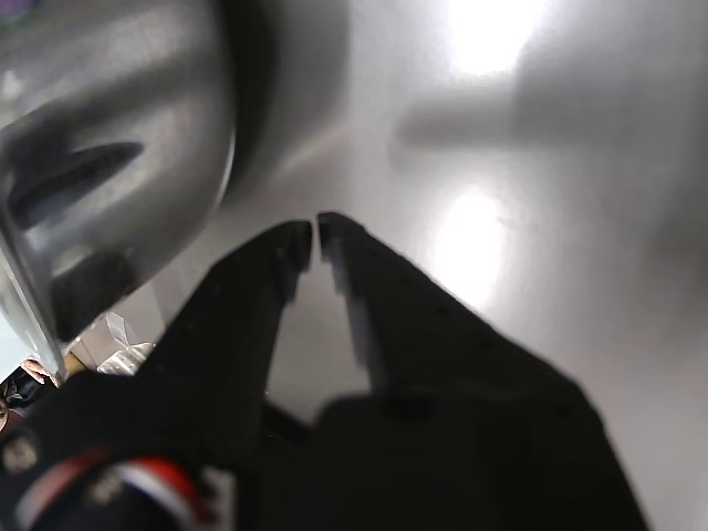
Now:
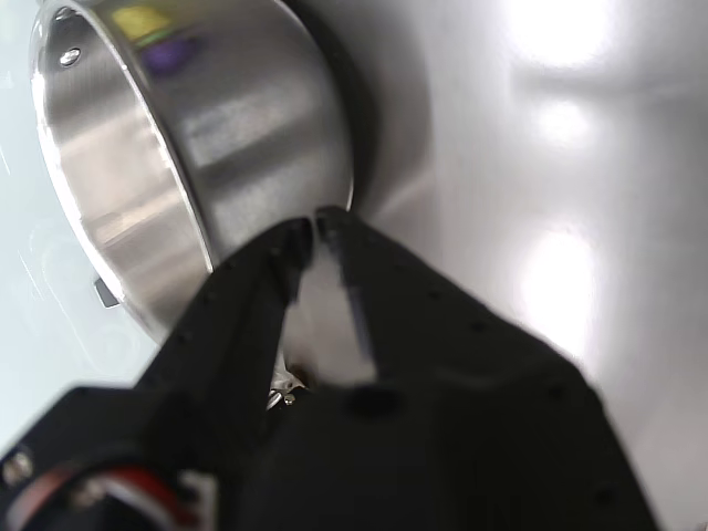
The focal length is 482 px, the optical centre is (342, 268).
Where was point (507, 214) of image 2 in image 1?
[444, 191]
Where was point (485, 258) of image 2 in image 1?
[409, 244]
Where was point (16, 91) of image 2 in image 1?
out of view
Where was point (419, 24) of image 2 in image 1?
out of view
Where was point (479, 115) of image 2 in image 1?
[417, 55]
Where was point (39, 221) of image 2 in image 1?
out of view
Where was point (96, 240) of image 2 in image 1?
out of view
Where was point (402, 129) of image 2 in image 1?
[305, 70]
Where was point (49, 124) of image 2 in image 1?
out of view
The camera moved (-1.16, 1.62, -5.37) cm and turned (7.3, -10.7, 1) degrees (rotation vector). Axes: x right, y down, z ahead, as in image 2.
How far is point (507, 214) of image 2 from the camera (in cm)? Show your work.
Same point in image 1: (444, 191)
Lens distortion: too large to triangulate
Estimated depth ≈ 19.2 cm
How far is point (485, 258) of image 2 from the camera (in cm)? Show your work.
Same point in image 1: (409, 244)
Lens distortion: small
Without the rotation = (409, 244) rotated by (-7.3, 10.7, -1) degrees = (505, 304)
Disparity in y = 304 − 258 = 46 px
Pixels from centre = 304 − 268 = 36 px
Depth = (focal length × move down − pixels from centre × move ahead) ÷ disparity = (482 × 1.62 − 36 × (-5.37)) ÷ 46 = (780.84 − (-193.32)) ÷ 46 = 974.16 ÷ 46 = 21.2 cm
